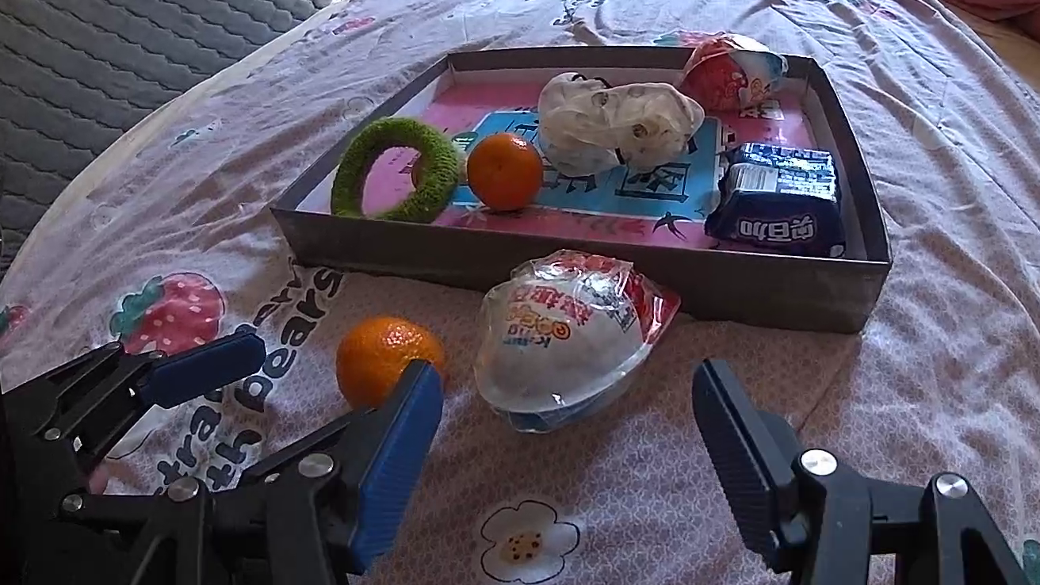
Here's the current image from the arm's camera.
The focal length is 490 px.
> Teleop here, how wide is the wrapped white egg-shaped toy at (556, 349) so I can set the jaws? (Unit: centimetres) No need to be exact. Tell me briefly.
5 cm
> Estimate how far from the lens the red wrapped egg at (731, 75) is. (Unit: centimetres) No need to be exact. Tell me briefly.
28 cm or so.
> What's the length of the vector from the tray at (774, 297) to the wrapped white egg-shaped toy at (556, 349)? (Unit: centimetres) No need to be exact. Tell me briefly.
Roughly 9 cm.
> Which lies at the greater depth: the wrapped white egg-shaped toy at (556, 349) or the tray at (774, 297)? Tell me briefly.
The tray, it's more distant.
